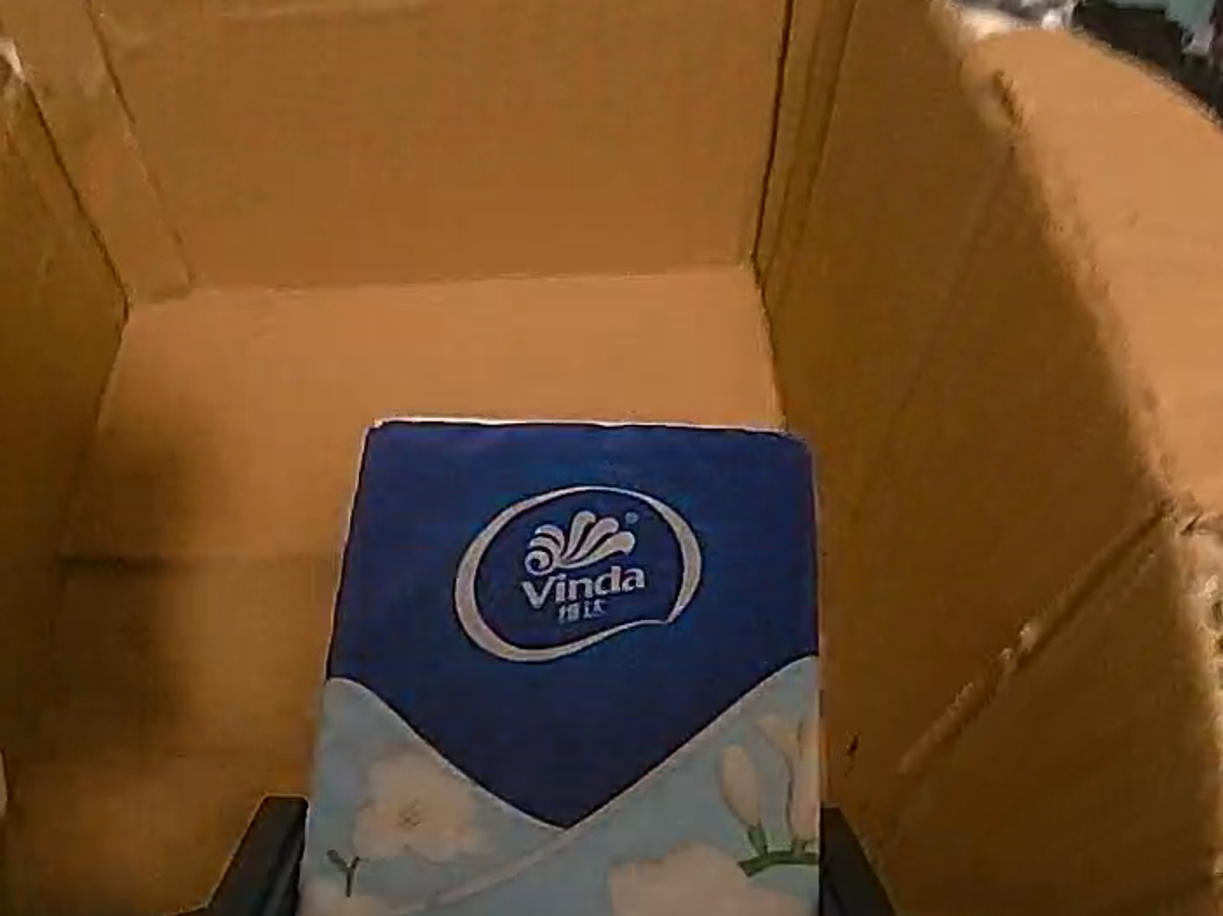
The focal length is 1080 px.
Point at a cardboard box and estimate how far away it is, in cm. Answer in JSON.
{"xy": [250, 169], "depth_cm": 29.8}
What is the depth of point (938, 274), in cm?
18.7
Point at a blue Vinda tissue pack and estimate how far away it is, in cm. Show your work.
Pixel: (558, 845)
Edges: (318, 739), (819, 766)
Apparent size = √((819 − 318)² + (766 − 739)²) = 502 px
Real size ≈ 5.0 cm
Depth = focal length × real size / apparent size = 1080 × 5.0 / 502 = 10.8 cm
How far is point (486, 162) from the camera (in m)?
0.299
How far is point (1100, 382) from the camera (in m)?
0.132
